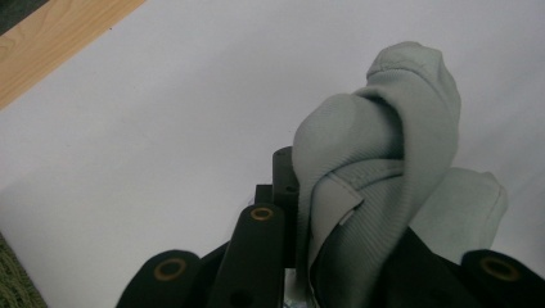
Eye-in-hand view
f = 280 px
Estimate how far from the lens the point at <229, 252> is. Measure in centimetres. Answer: It's roughly 6.2 centimetres from the lens.
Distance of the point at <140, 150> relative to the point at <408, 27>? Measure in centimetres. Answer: Around 30.4 centimetres.
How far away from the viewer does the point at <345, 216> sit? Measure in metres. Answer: 0.070 metres or so.
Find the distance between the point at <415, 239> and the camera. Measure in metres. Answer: I'd say 0.067 metres.
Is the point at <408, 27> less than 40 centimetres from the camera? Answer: yes
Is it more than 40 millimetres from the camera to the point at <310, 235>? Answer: yes
